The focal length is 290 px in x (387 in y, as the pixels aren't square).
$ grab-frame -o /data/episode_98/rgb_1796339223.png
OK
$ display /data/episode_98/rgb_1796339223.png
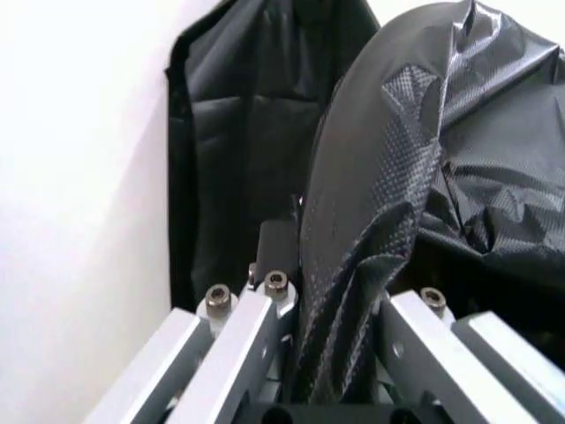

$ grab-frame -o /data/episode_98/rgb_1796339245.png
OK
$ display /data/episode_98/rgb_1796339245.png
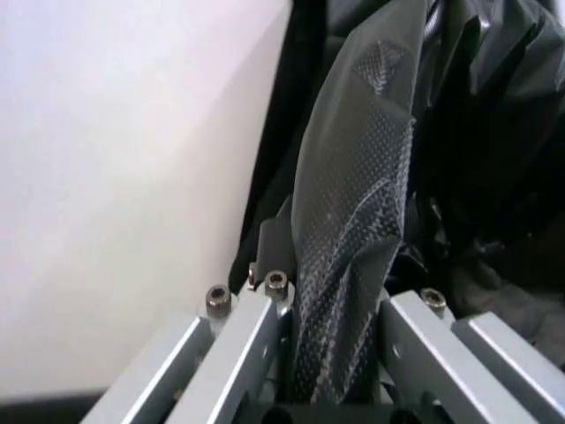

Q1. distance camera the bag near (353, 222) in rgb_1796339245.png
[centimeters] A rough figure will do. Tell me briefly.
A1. I'd estimate 9 centimetres.

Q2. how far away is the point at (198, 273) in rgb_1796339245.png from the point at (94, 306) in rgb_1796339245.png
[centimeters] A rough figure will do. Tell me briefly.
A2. They're about 11 centimetres apart.

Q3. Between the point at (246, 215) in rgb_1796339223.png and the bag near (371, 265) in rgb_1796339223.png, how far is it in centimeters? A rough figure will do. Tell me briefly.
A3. approx 23 centimetres

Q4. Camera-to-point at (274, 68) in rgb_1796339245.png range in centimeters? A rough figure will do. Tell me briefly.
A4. It's about 25 centimetres away.

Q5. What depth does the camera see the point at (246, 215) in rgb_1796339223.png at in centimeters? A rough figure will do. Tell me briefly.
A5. Its depth is about 30 centimetres.

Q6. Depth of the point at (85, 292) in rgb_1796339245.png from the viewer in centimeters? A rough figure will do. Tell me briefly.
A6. Close to 29 centimetres.

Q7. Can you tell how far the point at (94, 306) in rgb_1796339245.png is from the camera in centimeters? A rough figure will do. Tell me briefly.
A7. It's about 30 centimetres away.

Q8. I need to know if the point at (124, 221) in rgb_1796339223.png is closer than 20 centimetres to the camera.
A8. Nope.

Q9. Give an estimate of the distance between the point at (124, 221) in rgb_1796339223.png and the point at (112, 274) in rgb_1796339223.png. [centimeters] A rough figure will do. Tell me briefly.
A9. Somewhere around 5 centimetres.

